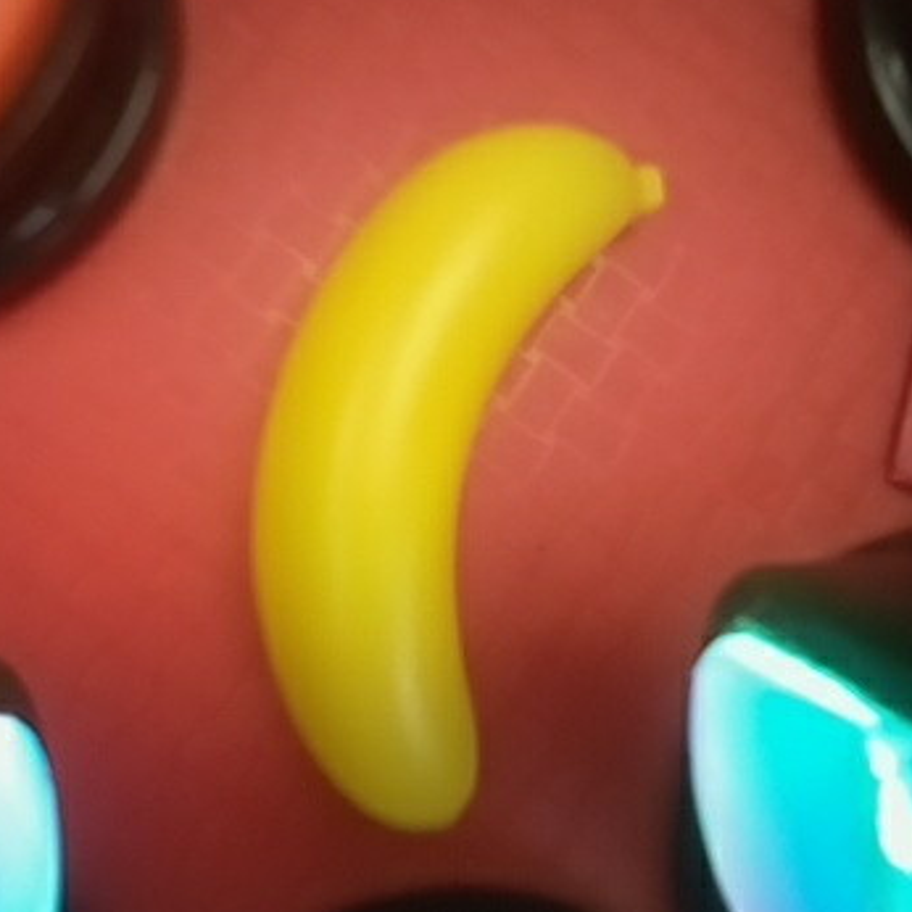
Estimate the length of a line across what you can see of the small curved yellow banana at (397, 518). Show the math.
Physical size ≈ 8.0 cm
Edge pixels: (319, 763), (523, 128)
Size in the image = √((523 − 319)² + (763 − 128)²) = 667 px
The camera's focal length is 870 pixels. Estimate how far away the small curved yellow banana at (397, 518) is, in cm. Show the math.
Depth = focal length × physical size / size in the image = 870 × 8.0 / 667 = 10.4 cm
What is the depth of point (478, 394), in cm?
10.4
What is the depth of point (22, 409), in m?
0.117
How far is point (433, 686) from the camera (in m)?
0.101
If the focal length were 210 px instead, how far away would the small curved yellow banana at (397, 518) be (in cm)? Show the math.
Depth = focal length × physical size / size in the image = 210 × 8.0 / 667 = 2.5 cm
